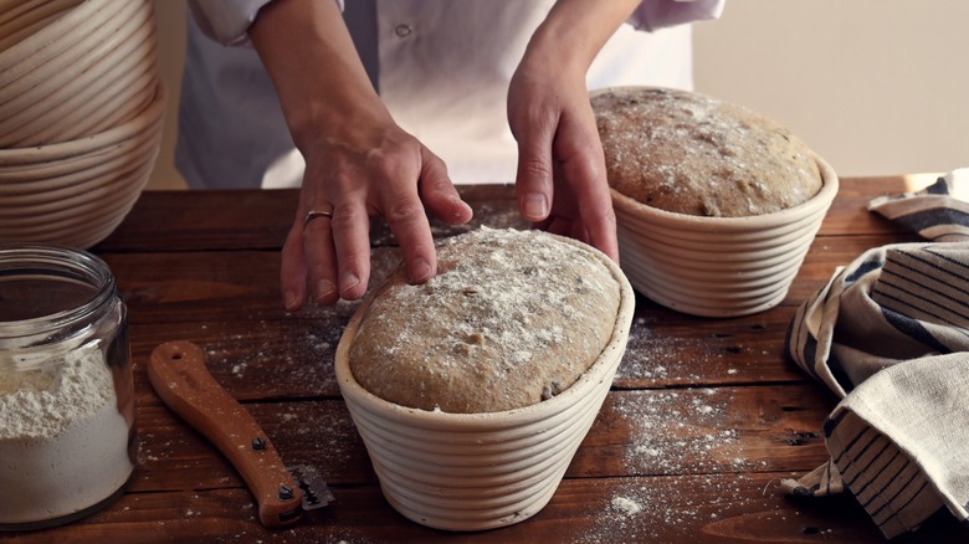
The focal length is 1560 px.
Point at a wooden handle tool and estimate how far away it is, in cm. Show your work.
Location: (225, 429)
Edge pixels: (158, 347), (297, 518)
Apparent size = sqrt((297 - 158)^2 + (518 - 347)^2) = 220 px
True size ≈ 14.4 cm
Distance = focal length * true size / apparent size = 1560 * 14.4 / 220 = 102.1 cm
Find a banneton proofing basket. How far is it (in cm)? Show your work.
Location: (480, 442)
Edge pixels: (378, 472), (601, 403)
Apparent size = sqrt((601 - 378)^2 + (472 - 403)^2) = 233 px
True size ≈ 13.9 cm
Distance = focal length * true size / apparent size = 1560 * 13.9 / 233 = 93.1 cm
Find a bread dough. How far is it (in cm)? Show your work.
Location: (488, 324)
Edge pixels: (349, 364), (618, 285)
Apparent size = sqrt((618 - 349)^2 + (364 - 285)^2) = 280 px
True size ≈ 17.3 cm
Distance = focal length * true size / apparent size = 1560 * 17.3 / 280 = 96.4 cm
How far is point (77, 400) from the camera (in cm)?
93.0
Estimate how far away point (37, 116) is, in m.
1.09
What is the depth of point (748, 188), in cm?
112.8
